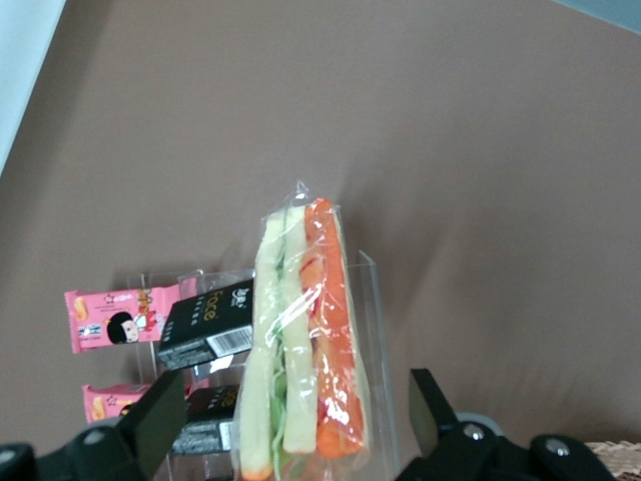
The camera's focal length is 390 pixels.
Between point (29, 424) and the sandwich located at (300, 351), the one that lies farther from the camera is point (29, 424).
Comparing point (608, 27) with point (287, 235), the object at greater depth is point (608, 27).
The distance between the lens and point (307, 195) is 0.399 m.
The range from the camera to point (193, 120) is 0.406 m.
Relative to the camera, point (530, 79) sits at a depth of 0.379 m.
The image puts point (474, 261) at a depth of 0.389 m.
